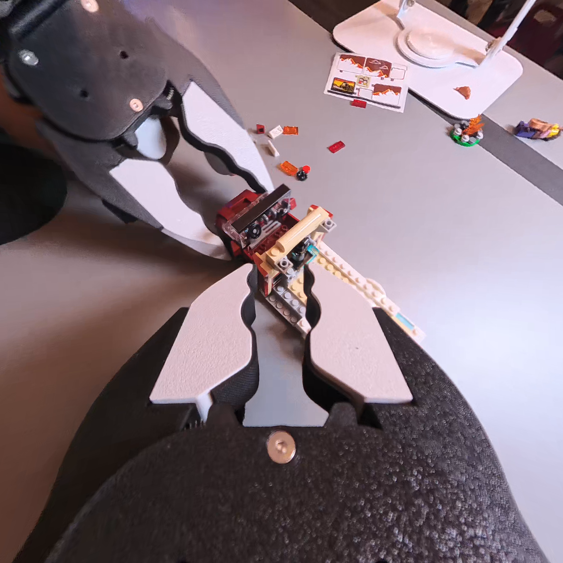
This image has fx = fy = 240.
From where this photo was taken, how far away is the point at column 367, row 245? Depth: 22.1 cm.
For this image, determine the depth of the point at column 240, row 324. 8.6 cm from the camera.
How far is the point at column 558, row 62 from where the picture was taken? The camera is 127.2 cm from the point at column 558, row 62.
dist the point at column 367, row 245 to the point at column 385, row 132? They're about 15.0 cm apart.
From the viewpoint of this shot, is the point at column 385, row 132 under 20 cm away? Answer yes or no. no
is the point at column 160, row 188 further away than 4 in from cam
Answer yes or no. yes
